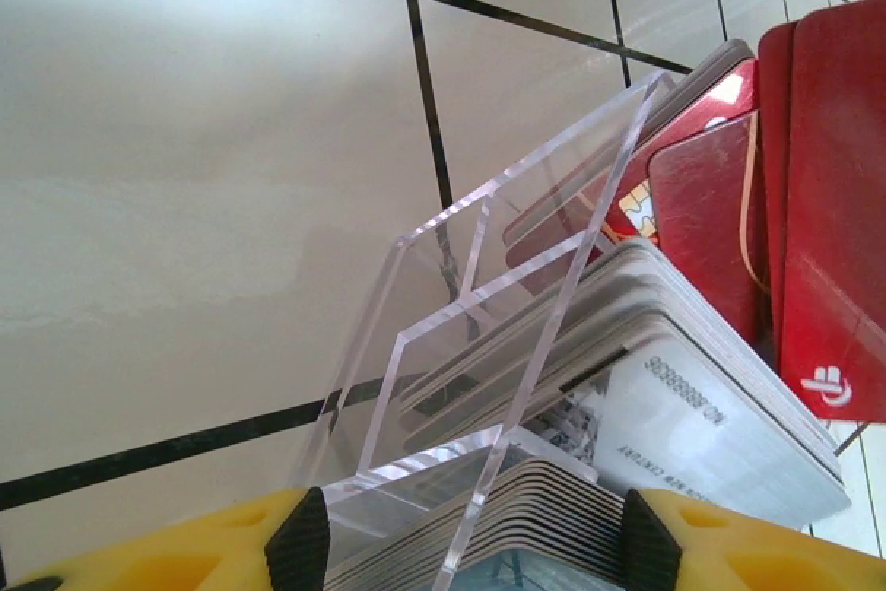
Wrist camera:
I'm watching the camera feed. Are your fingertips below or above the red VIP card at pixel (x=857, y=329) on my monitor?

below

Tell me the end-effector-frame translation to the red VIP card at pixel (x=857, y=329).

right: 2.9 in, up: 0.8 in and forward: 1.1 in

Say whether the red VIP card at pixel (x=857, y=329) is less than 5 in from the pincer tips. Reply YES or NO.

YES

